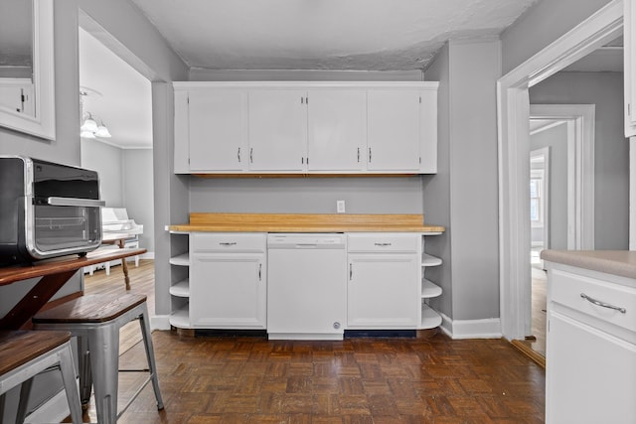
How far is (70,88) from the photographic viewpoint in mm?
1709

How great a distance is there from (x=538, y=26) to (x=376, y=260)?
1890 mm

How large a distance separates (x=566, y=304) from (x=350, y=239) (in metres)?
1.57

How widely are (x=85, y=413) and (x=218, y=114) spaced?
220cm

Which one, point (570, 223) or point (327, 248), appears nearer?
point (327, 248)

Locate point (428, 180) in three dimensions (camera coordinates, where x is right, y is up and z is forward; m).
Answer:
(1.01, 0.29, 3.13)

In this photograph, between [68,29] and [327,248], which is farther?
[327,248]

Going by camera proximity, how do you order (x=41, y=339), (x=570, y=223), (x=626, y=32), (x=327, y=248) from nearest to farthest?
(x=41, y=339)
(x=626, y=32)
(x=327, y=248)
(x=570, y=223)

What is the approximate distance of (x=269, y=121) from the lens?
291cm

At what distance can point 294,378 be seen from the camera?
2061mm

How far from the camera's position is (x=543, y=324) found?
115 inches

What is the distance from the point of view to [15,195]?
1.12 m

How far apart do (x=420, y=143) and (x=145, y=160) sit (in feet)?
20.3

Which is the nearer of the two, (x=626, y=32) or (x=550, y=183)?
(x=626, y=32)

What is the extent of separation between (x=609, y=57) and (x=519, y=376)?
281cm

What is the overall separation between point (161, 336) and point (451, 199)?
2531 mm

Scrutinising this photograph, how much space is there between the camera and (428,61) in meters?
3.05

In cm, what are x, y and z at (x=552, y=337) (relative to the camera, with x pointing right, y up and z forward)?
(87, -47, 128)

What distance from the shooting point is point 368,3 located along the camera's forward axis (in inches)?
88.5

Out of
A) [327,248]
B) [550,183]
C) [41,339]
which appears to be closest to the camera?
[41,339]

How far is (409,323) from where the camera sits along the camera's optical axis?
263cm

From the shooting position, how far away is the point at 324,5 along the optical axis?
89.2 inches

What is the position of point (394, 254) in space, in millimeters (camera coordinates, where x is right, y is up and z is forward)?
(581, -326, 2627)
